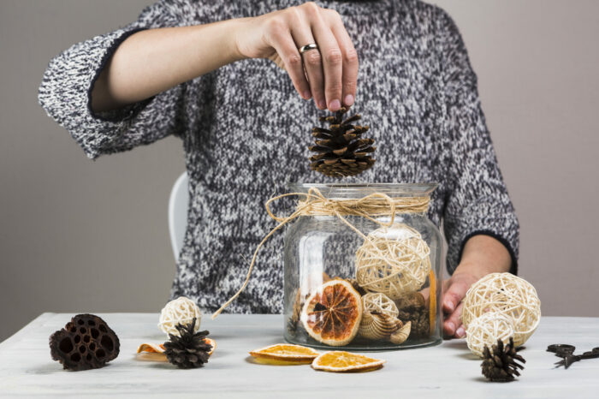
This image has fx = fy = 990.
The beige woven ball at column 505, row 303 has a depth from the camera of 0.985 meters.
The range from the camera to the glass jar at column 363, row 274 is 0.978 meters.
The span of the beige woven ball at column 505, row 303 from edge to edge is 0.076 meters.
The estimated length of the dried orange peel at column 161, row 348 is 0.077 meters.
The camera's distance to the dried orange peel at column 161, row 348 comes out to 0.962 meters.
